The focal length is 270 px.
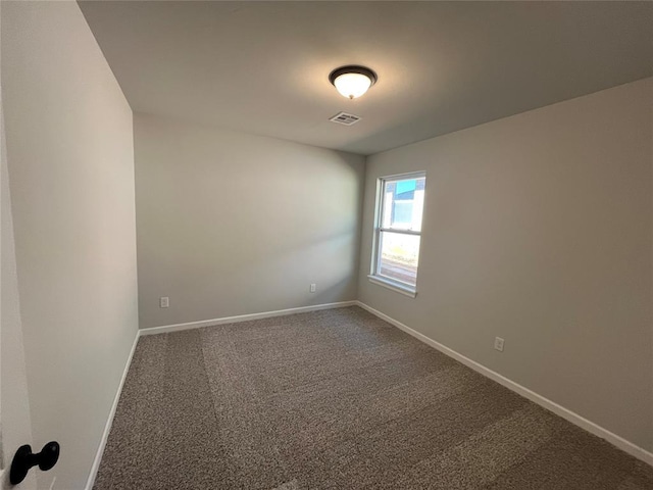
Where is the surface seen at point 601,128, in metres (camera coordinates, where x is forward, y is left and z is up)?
(1.82, -1.84, 0.78)

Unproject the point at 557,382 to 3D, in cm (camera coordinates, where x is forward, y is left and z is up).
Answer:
(205, -174, -104)

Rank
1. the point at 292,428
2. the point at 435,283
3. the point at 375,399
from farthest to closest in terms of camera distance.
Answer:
the point at 435,283 > the point at 375,399 > the point at 292,428

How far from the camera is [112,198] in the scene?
190 cm

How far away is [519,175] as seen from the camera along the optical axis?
2.27 meters

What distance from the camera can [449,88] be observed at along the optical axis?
6.24 feet

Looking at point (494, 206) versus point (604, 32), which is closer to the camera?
point (604, 32)

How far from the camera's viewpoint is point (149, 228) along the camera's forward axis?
112 inches

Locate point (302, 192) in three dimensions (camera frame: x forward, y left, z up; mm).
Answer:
(3621, 319, 699)

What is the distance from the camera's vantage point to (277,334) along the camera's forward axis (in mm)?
3152

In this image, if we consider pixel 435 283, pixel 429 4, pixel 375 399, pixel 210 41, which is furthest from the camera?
pixel 435 283

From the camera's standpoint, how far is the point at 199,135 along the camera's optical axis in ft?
9.72

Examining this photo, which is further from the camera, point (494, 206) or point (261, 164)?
point (261, 164)

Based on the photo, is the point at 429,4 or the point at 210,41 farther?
the point at 210,41

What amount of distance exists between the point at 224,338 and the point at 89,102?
2361 millimetres

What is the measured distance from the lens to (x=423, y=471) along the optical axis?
1.53m

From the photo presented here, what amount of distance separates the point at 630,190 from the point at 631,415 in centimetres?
142

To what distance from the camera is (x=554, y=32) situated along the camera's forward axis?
1313 mm

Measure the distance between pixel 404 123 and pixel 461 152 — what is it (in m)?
0.66

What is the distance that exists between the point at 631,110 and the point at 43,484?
3354mm

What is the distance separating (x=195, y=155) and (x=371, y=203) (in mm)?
2357

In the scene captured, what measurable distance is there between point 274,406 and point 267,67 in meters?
2.34

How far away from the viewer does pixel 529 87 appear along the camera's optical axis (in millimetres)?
1832
